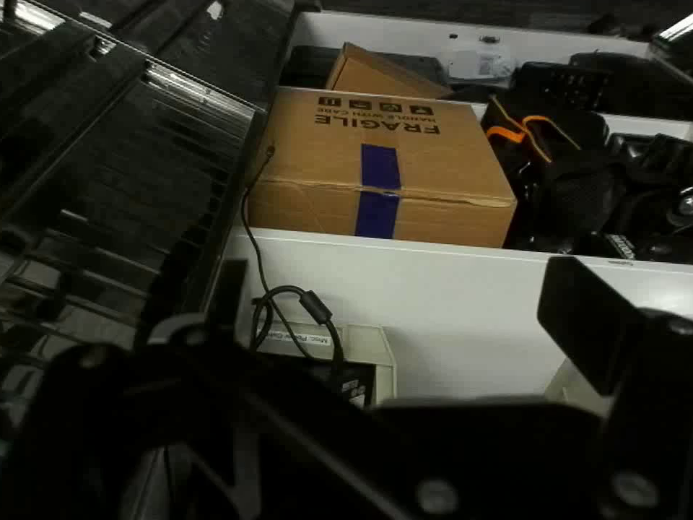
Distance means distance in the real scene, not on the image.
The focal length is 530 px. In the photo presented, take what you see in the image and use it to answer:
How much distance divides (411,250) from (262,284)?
0.16 metres

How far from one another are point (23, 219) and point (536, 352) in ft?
1.76

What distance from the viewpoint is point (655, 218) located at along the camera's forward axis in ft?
2.44

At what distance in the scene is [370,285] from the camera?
577 mm

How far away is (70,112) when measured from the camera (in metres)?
0.47

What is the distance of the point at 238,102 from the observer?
62.8 cm

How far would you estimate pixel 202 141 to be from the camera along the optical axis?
548 millimetres

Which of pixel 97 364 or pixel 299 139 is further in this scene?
pixel 299 139

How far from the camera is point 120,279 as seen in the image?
0.38 m

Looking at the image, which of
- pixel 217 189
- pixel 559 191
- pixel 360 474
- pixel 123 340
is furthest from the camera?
pixel 559 191

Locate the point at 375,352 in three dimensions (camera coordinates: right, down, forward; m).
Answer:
(0.031, 0.102, 0.587)

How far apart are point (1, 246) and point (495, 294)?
45.7cm

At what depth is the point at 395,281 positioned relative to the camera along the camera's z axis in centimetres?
57.2

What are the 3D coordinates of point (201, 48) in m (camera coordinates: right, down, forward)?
(-0.188, -0.274, 0.679)

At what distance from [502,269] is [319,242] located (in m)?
0.19

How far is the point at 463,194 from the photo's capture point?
60.0 cm

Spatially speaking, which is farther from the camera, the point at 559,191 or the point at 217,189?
the point at 559,191

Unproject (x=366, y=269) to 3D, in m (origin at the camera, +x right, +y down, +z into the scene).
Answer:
(0.021, 0.010, 0.563)

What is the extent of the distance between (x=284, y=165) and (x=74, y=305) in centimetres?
31.9

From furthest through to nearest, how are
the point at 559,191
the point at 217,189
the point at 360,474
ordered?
the point at 559,191 > the point at 217,189 > the point at 360,474

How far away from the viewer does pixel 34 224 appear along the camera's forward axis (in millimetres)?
376

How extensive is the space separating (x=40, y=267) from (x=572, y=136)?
681mm

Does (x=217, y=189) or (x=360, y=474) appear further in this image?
(x=217, y=189)
